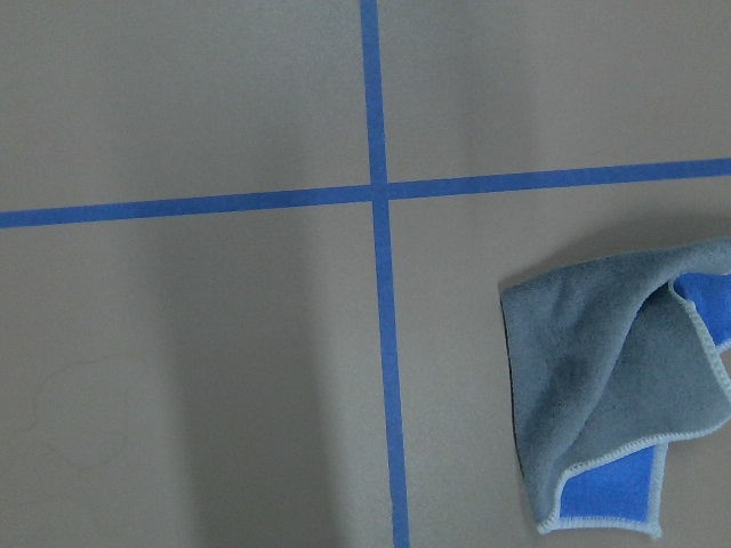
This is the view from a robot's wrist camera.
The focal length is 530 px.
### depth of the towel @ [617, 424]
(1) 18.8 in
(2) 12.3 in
2

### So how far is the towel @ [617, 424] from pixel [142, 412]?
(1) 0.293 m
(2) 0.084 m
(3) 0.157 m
1

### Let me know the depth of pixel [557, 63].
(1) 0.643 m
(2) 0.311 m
2

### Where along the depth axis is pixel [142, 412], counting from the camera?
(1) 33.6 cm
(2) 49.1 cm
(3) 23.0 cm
1

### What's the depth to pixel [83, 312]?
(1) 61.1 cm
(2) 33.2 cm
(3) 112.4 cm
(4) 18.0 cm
2

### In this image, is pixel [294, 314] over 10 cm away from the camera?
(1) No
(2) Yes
2

